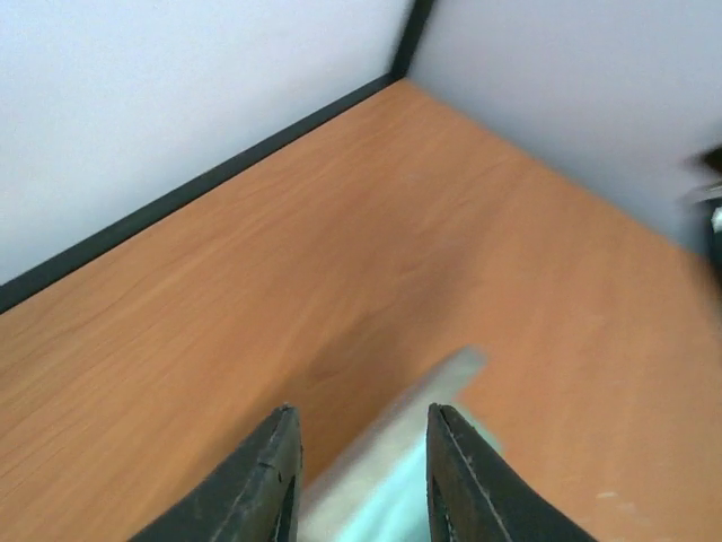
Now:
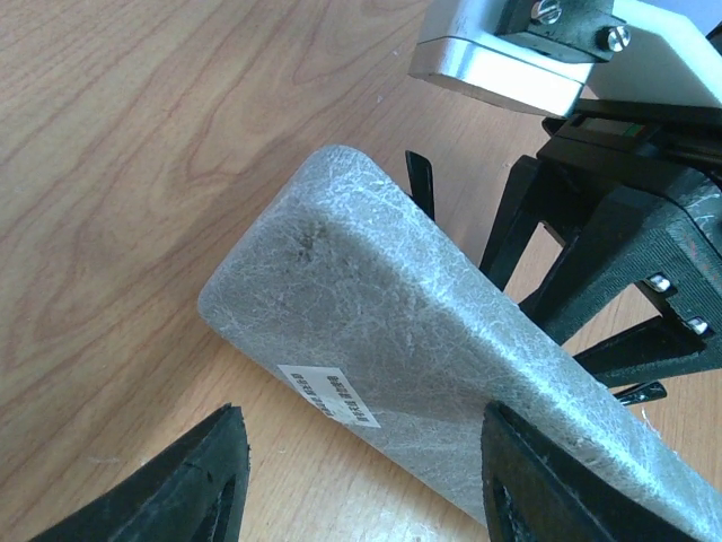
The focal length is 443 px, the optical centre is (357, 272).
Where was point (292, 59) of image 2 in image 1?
[362, 308]
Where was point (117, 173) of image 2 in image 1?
[291, 377]
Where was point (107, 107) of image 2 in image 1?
[285, 349]
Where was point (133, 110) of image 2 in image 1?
[295, 348]
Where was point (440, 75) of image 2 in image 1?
moved
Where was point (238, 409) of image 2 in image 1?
on the gripper
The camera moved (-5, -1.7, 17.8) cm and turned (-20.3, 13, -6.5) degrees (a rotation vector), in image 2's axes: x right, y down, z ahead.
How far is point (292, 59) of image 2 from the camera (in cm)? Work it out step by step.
Match in image 1: (362, 308)
Lens distortion: small
With the camera's turn undone = (362, 308) rotated by (20.3, -13, 6.5) degrees = (262, 141)
Disparity in y = 141 - 59 = 82 px
Pixels from centre = 141 - 272 = -131 px
Depth = (focal length * move down - pixels from centre * move ahead) / disparity = (443 * (-1.7) - (-131) * 17.8) / 82 = (-753.1 - (-2331.8)) / 82 = 1578.7 / 82 = 19.3 cm
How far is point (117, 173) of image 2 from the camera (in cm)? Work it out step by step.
Match in image 1: (291, 377)
Lens distortion: small
With the camera's turn undone = (291, 377) rotated by (20.3, -13, 6.5) degrees = (181, 205)
Disparity in x = 181 - 117 = 64 px
Pixels from centre = 181 - 357 = -176 px
Depth = (focal length * move right - pixels from centre * move ahead) / disparity = (443 * (-5) - (-176) * 17.8) / 64 = (-2215 - (-3132.8)) / 64 = 917.8 / 64 = 14.3 cm
